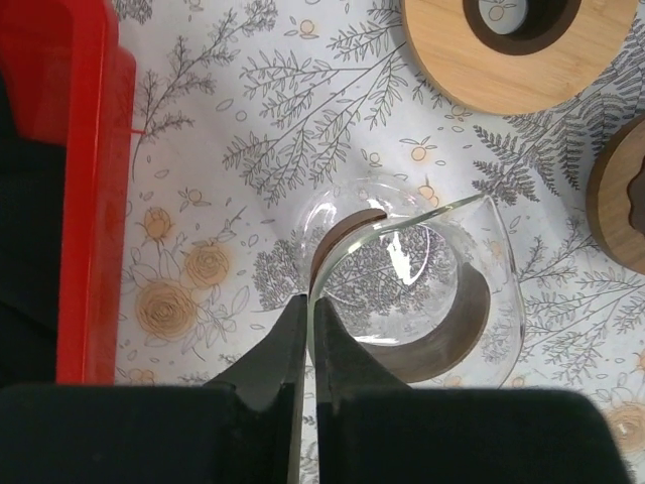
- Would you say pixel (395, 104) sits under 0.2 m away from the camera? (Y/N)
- N
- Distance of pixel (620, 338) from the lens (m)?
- 0.287 m
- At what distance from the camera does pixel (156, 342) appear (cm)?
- 28.0 cm
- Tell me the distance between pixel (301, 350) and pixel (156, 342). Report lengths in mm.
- 214 mm
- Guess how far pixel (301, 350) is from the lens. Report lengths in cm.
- 9.8 cm
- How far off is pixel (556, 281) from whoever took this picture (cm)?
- 27.8 cm
